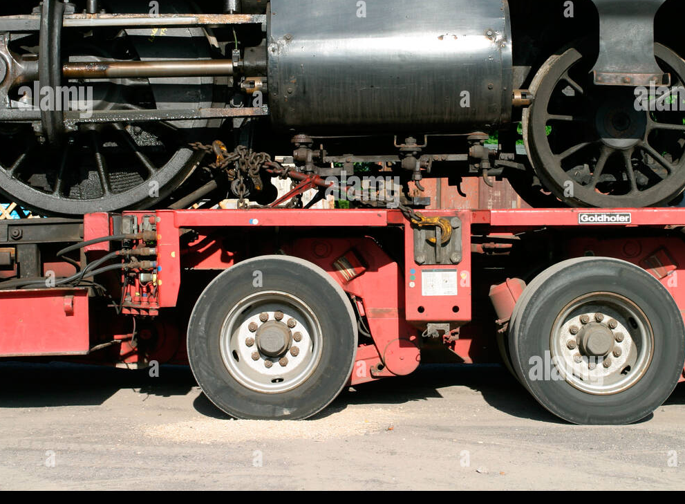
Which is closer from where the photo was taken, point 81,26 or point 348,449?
point 348,449

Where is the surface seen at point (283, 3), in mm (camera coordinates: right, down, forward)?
(-474, -1982, 6547)

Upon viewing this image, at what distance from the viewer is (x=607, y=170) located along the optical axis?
784 cm

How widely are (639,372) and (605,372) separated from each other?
0.26 metres

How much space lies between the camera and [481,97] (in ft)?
21.5

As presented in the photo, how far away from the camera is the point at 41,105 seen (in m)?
6.74

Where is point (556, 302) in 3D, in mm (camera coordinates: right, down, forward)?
(1650, 388, 6364)

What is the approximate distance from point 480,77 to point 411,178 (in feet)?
3.59

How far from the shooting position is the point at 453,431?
6144mm

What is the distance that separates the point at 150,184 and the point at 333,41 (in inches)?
80.6

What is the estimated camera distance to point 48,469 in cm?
522

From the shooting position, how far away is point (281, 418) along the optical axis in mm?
6403

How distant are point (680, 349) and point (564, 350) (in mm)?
877

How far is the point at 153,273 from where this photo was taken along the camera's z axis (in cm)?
657

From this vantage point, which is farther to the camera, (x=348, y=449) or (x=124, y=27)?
(x=124, y=27)

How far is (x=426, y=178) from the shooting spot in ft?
24.7

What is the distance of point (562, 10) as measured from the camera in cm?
705

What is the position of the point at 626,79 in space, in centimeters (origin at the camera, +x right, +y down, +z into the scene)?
(228, -139, 656)

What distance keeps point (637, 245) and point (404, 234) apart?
2016 millimetres

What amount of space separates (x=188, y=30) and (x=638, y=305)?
4350 millimetres

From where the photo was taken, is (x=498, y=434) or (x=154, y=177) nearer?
(x=498, y=434)
